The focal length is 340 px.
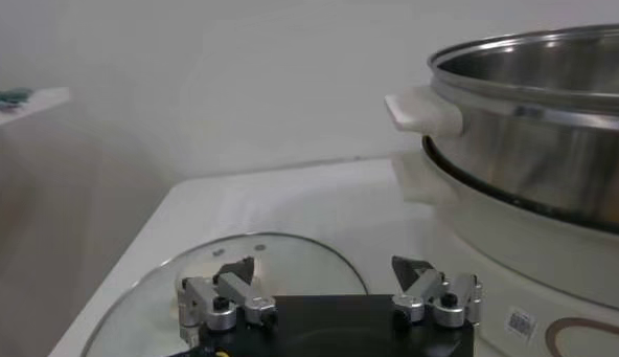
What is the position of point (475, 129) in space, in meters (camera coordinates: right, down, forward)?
(0.112, -0.033, 0.232)

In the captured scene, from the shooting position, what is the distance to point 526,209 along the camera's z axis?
0.683ft

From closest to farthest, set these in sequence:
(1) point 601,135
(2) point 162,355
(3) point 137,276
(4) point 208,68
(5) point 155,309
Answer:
(1) point 601,135, (2) point 162,355, (5) point 155,309, (3) point 137,276, (4) point 208,68

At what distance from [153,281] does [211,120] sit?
1.035 feet

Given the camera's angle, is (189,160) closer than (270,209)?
No

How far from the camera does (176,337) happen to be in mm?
338

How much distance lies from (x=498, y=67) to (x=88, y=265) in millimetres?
875

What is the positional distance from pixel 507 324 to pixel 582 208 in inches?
4.50

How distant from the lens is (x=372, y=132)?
646 mm

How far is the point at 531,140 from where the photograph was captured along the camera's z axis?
197 mm

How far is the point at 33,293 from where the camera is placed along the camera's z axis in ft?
2.641

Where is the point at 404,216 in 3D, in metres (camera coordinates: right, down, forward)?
(0.133, 0.053, 0.483)

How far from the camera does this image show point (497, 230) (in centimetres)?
23.8

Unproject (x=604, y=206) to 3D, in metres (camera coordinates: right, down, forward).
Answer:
(0.157, 0.015, 0.182)

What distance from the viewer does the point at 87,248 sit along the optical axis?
0.750 metres

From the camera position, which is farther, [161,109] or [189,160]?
[189,160]

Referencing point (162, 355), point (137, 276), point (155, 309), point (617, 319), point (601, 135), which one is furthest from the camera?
point (137, 276)

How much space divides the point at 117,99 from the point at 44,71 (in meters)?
0.125

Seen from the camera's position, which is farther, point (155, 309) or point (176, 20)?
point (176, 20)

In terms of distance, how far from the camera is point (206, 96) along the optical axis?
2.003 feet

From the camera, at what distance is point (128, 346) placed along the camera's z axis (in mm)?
336

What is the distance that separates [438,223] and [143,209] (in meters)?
0.612

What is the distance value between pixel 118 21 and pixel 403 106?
1.688 feet
